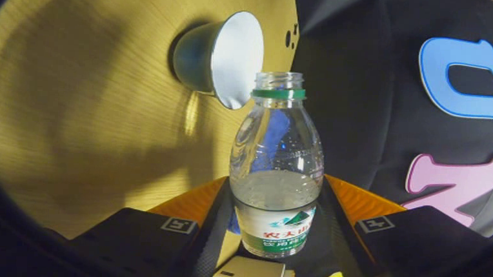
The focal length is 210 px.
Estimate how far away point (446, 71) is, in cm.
46.6
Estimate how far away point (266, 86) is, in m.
0.117
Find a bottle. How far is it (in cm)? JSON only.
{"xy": [276, 163], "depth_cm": 11.3}
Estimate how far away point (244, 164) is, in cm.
11.7
